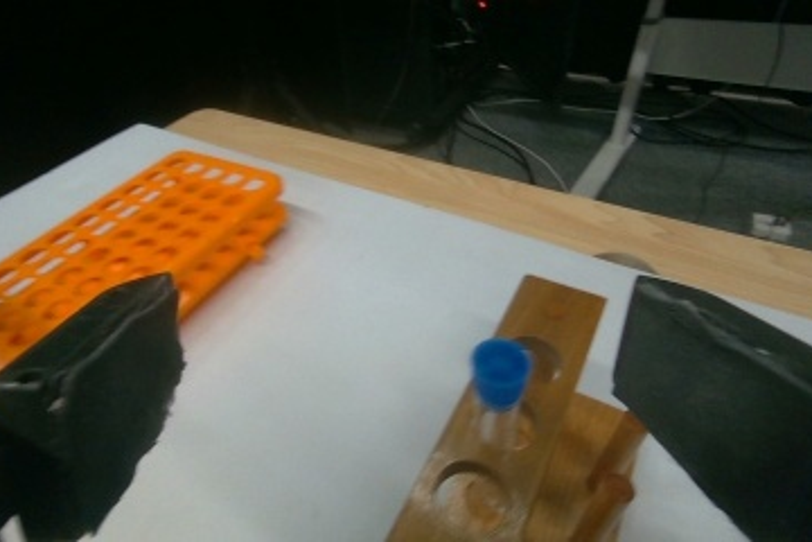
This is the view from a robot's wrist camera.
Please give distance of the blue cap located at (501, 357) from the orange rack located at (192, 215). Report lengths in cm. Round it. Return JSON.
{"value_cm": 27}
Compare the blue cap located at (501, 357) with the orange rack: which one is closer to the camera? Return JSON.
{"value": "blue cap"}
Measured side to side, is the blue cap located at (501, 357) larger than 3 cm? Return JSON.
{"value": false}
